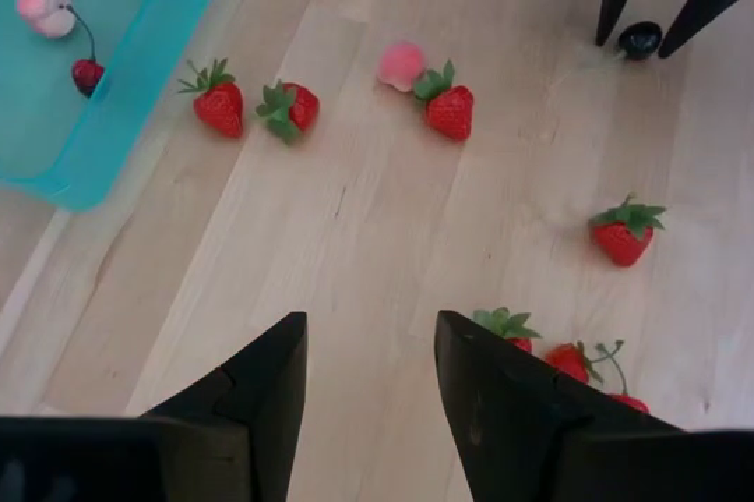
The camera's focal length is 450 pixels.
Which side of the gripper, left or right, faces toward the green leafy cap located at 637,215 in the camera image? right
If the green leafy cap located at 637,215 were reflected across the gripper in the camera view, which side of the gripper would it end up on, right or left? left
